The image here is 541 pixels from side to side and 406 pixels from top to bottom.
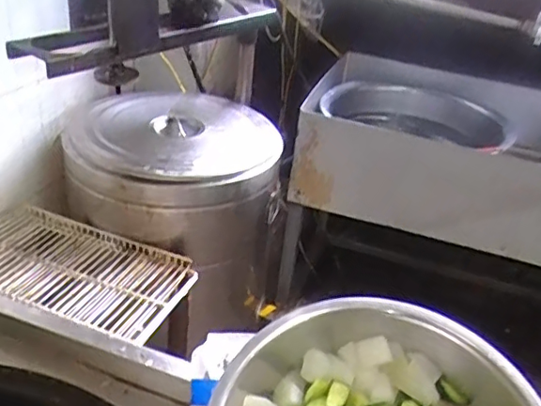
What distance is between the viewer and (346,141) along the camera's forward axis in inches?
58.23

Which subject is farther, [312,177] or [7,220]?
[312,177]

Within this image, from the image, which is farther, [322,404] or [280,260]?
[280,260]

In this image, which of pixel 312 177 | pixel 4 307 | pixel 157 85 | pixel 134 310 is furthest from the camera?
pixel 157 85

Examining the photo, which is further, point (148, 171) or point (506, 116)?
point (506, 116)

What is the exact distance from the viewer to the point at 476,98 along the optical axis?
173.1 cm

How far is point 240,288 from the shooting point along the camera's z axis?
170.1 cm

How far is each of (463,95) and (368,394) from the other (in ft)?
4.145

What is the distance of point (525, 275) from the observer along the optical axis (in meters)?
2.078

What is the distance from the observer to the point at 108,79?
4.202 feet

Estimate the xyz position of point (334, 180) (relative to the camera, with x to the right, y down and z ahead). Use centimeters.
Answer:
(17.5, -6.0, 156.0)

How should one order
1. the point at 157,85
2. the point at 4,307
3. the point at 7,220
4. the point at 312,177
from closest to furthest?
the point at 4,307
the point at 7,220
the point at 312,177
the point at 157,85

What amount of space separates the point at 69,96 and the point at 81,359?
888mm

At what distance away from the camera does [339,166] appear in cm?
152.8

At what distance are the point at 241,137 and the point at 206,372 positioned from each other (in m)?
0.817

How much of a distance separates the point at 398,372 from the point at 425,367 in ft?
0.141

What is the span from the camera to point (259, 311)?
1618 millimetres

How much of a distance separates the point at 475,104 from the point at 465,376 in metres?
1.190

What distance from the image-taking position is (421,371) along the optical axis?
0.720 meters

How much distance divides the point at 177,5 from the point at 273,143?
42.2cm

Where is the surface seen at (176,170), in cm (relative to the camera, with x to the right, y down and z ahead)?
(-20.9, -7.2, 126.8)

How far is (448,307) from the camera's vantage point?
7.742 ft

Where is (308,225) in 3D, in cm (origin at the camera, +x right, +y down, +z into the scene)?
(15.2, 8.8, 229.4)
